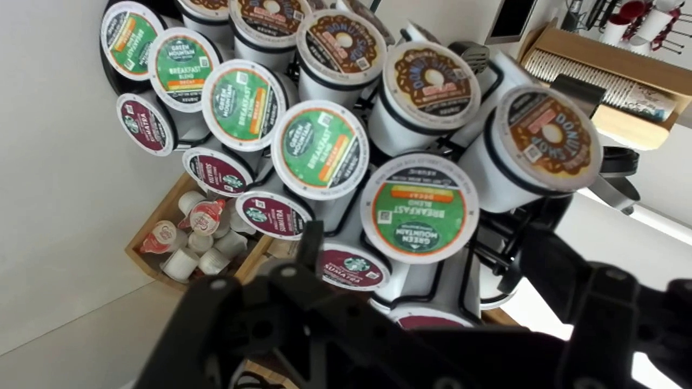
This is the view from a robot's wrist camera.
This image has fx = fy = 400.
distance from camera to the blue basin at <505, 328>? This image doesn't seem to have a blue basin in it.
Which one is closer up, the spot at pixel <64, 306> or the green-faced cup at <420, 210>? The green-faced cup at <420, 210>
